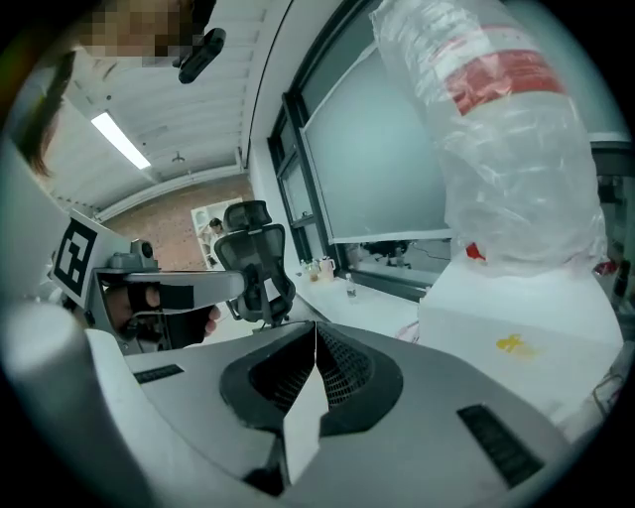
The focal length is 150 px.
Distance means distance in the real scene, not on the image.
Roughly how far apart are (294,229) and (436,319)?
7.620ft

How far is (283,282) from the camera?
45.73 inches

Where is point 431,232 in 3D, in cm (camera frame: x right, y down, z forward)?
(60.4, -8.8, 68.5)

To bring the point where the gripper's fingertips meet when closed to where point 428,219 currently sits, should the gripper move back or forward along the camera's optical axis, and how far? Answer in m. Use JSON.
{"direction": "forward", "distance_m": 0.578}

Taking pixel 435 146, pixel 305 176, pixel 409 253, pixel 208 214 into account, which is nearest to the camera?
pixel 435 146

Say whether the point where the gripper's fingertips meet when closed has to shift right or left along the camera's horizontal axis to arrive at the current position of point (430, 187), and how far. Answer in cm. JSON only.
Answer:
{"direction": "right", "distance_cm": 57.2}

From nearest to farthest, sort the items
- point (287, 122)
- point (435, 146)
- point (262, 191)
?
1. point (435, 146)
2. point (287, 122)
3. point (262, 191)

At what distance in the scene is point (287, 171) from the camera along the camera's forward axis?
1979 mm

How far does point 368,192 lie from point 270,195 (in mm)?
1699

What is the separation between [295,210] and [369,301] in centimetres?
168.8

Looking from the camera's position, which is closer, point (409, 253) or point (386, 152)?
point (386, 152)

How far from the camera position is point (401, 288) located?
3.029 ft

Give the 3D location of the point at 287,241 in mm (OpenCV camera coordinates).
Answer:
(-500, -125, 2414)

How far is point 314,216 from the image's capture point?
154.8 cm

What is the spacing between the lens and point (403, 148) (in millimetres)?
653

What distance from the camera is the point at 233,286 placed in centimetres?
12.8

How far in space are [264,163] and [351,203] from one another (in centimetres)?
180.7

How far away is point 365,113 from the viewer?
2.410 ft

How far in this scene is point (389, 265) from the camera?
1.100m

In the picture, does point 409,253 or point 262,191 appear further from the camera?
point 262,191

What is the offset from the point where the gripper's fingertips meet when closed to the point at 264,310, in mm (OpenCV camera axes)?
(-368, 375, 870)

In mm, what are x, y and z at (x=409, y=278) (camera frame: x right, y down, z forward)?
(651, 207, 959)

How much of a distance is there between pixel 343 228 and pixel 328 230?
221mm

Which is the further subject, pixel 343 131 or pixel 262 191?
pixel 262 191

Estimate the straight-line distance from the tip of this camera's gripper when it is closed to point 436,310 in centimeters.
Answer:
18.4

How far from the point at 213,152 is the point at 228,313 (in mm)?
2891

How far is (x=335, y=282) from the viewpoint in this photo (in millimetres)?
1484
